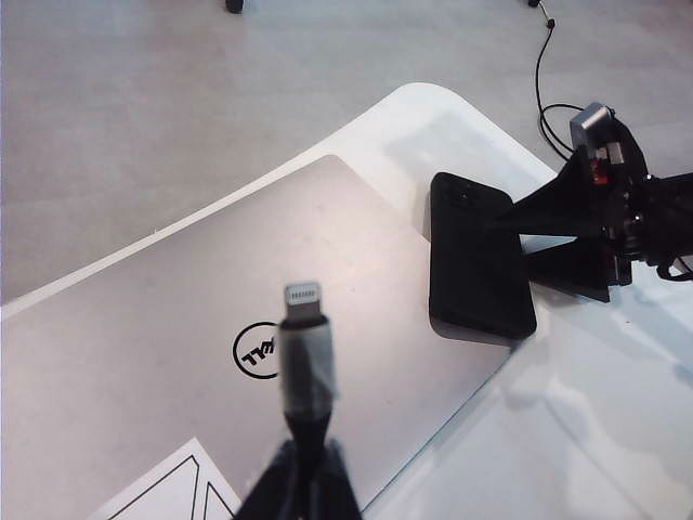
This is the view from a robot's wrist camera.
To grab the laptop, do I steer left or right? left
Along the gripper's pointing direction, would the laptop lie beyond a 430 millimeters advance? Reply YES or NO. NO.
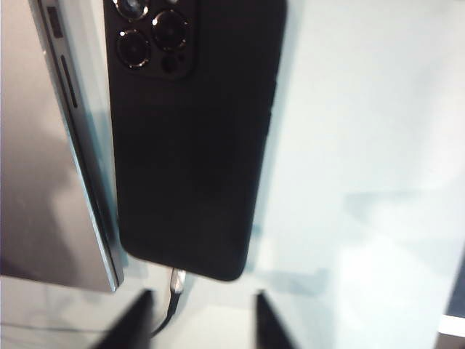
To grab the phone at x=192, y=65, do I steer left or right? left
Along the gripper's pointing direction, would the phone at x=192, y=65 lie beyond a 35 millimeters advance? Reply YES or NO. YES.
